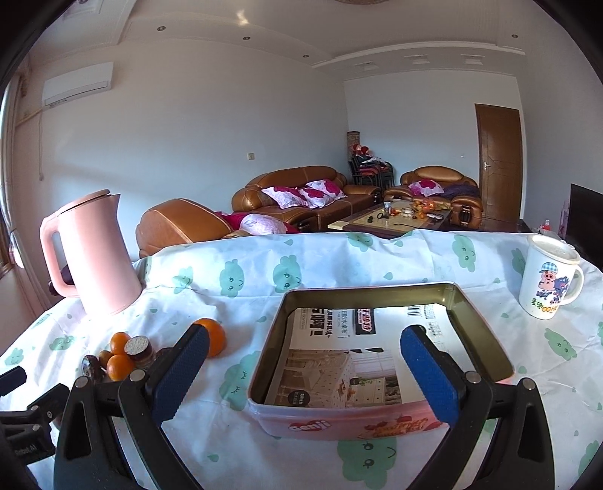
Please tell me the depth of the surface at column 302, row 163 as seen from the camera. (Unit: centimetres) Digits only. 339.0
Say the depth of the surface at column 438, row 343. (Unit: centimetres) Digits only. 20.4
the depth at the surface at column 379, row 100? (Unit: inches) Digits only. 139.6
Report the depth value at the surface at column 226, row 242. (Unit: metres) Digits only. 0.386
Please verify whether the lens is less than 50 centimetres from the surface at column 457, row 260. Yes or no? yes
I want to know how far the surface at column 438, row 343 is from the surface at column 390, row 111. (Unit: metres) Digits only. 4.675
